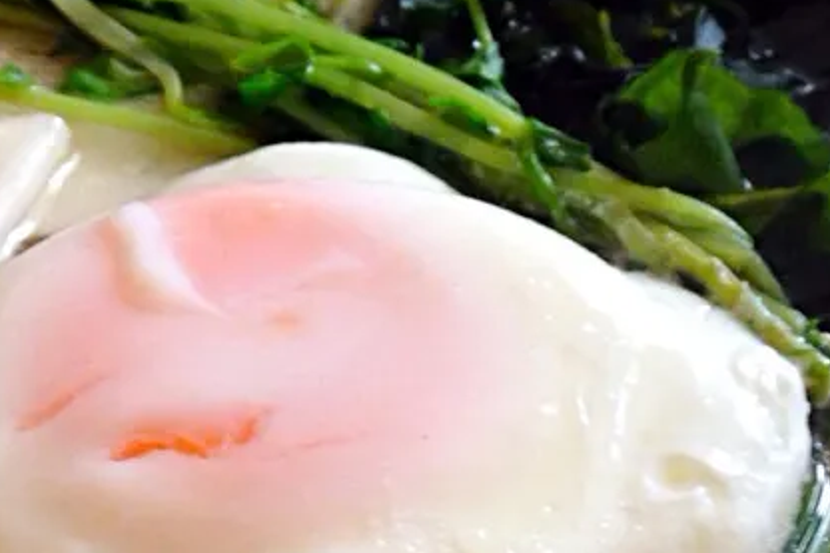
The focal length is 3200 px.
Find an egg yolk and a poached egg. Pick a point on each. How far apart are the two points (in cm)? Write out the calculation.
Egg yolk: pixel (244, 354), depth ≈ 26.9 cm
Poached egg: pixel (332, 432), depth ≈ 26.2 cm
Difference across the image ≈ 1.0 cm
Depth difference = 26.9 − 26.2 = 0.7 cm
Straight-line distance = √(difference across the image² + depth difference²) = √(1.0² + 0.7²) = 1.2 cm
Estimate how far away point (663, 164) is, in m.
0.299
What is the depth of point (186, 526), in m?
0.257
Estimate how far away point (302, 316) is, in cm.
27.2
